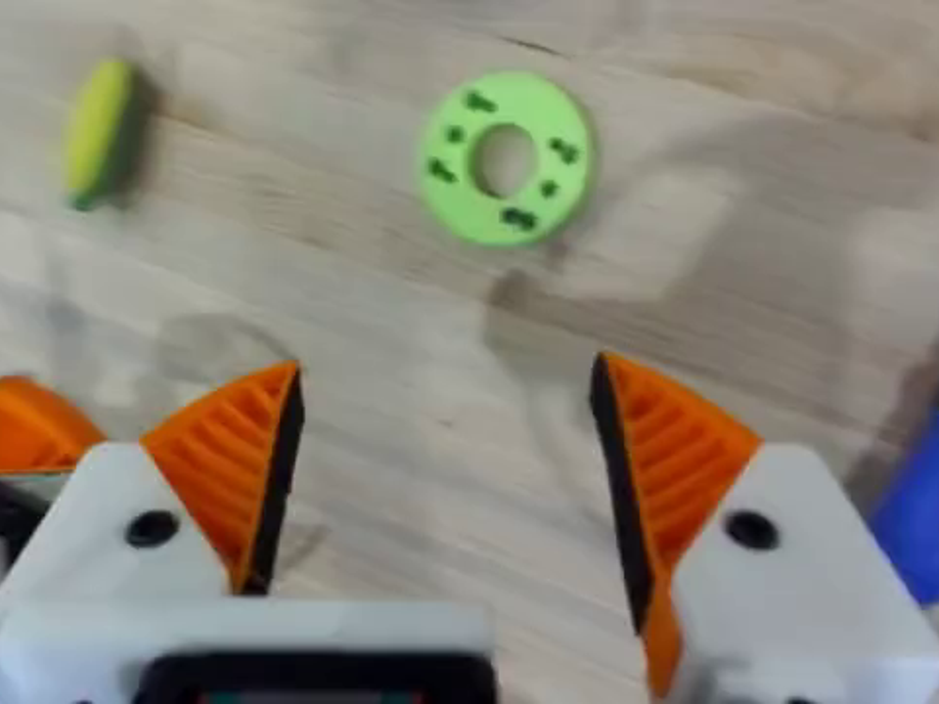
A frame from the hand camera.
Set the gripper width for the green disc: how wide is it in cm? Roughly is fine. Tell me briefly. I'd put it at 9 cm.
